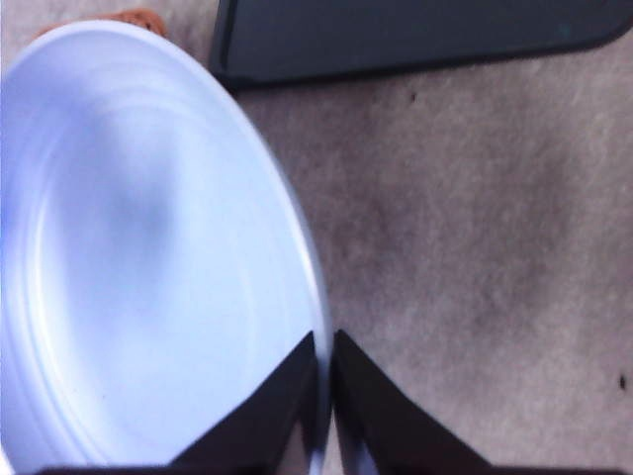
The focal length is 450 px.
**Question:** How far away from the viewer does the point at (x=127, y=378) sit in cm? Round it.
**Answer:** 19 centimeters

**Question:** Would the plate at (x=130, y=257) be farther from the viewpoint than the point at (x=450, y=43)?
**Answer:** No

**Question:** Which of the point at (x=288, y=251) or the point at (x=112, y=150) is the shorter distance from the camera?
**Answer:** The point at (x=288, y=251)

**Question:** When you look at this picture and think about how far things are from the camera, which would you say is nearer, the point at (x=154, y=286) or the point at (x=10, y=298)?
**Answer:** The point at (x=154, y=286)

**Question:** From the camera's point of view, is the point at (x=469, y=111) more than 10 centimeters away?
**Answer:** Yes

**Question:** What distance separates the point at (x=10, y=298) from the plate at (x=130, y=257) in cm? Round it.
**Answer:** 7 centimeters

**Question:** Can you estimate how far the point at (x=469, y=111) is from the point at (x=288, y=251) in cm? Round it.
**Answer:** 14 centimeters

